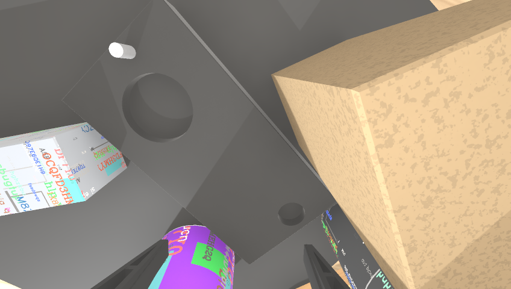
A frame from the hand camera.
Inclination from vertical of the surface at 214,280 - 0 deg
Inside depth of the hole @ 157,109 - 9 millimetres
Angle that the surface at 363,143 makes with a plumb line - 0 deg
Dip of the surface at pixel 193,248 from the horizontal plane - 90 deg
